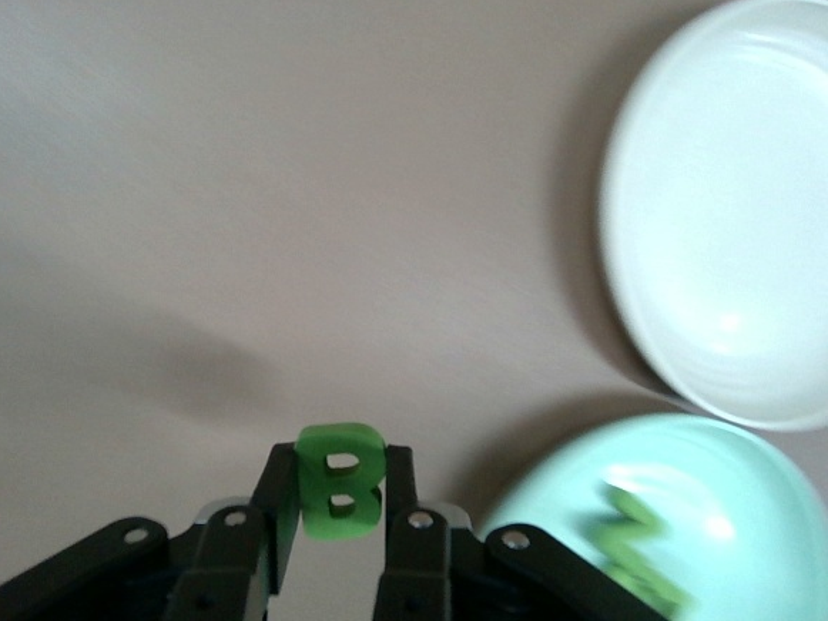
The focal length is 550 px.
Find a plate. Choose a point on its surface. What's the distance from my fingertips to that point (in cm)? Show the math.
Where the fingertips would meet: at (341, 494), depth ≈ 16.4 cm
Plate: at (716, 183), depth ≈ 25.6 cm
Ahead = object depth − fingertip depth = 25.6 − 16.4 = 9.2 cm
Right of the fingertips ≈ 16.9 cm
Down from the fingertips ≈ -11.0 cm
Distance = √(ahead² + right² + down²) = √(9.2² + 16.9² + (-11.0)²) = 22.2 cm
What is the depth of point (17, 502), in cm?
20.5
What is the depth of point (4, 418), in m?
0.203
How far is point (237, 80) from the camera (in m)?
0.215
